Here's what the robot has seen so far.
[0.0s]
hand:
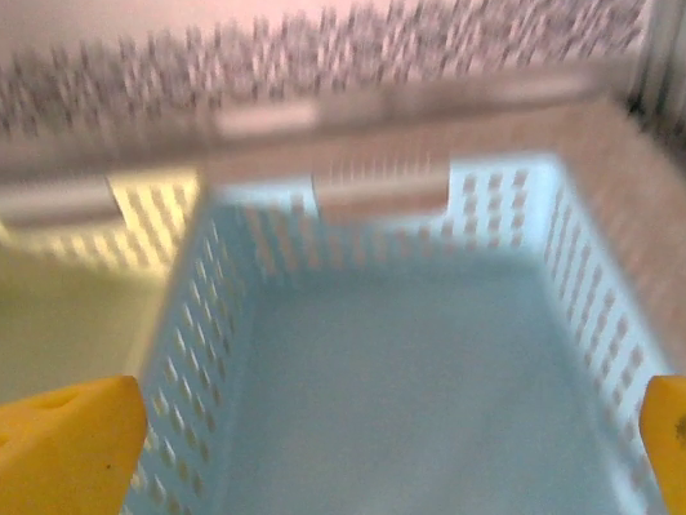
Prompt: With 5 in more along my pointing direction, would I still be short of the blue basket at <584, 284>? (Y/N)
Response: Y

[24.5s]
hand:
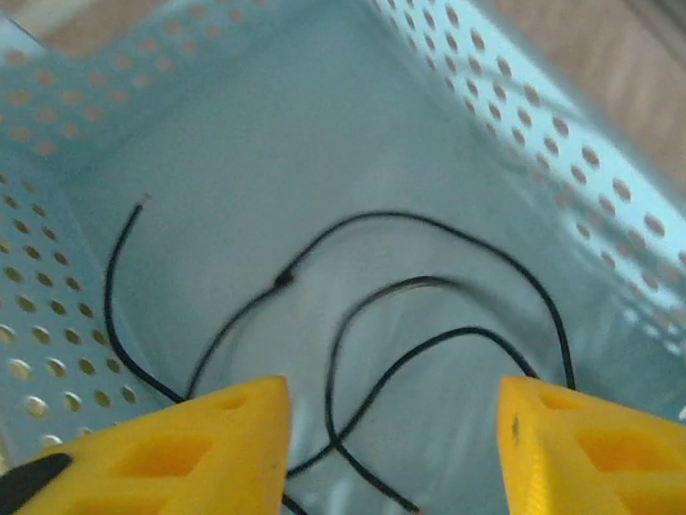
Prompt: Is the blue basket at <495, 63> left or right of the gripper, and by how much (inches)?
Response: 1.5 in to the right

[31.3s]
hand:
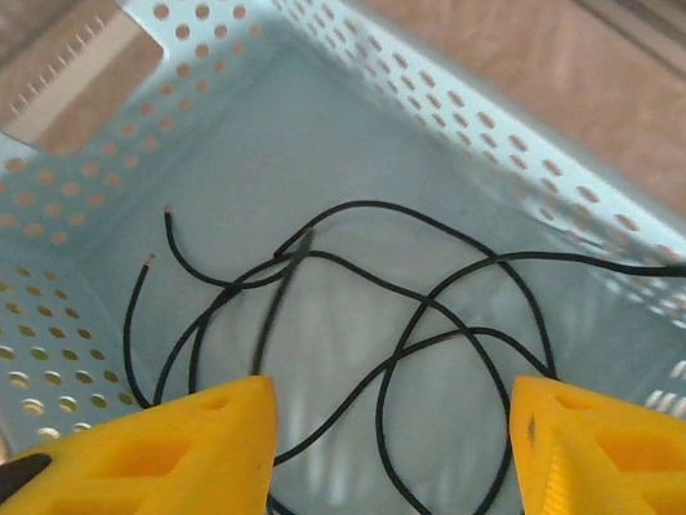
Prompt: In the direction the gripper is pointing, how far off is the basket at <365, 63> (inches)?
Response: 7.0 in

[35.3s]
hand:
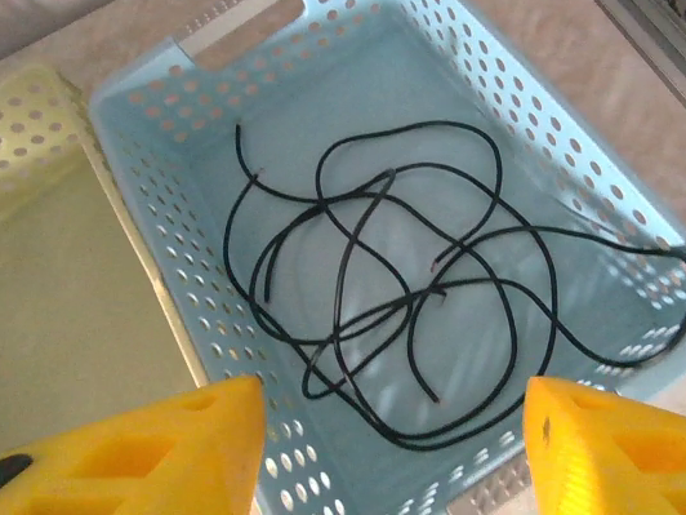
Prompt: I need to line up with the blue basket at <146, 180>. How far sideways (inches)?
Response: 5.5 in to the left

